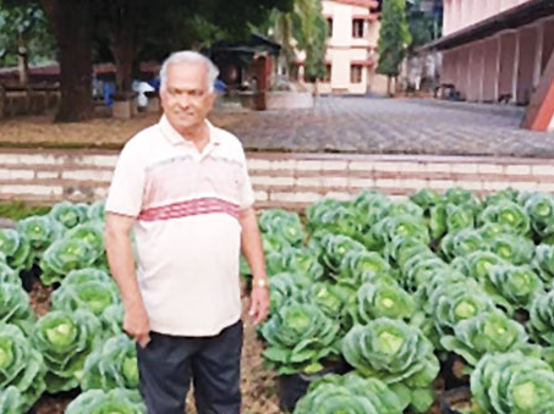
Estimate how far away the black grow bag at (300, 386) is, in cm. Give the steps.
Endpoints: (279, 406), (343, 360)
Real span ≈ 35.8 cm
Span in the image = sqrt((343 - 279)^2 + (406 - 360)^2) = 79 px
Focal length ≈ 780 px
Distance = focal length * real span / span in the image = 780 * 35.8 / 79 = 353.5 cm
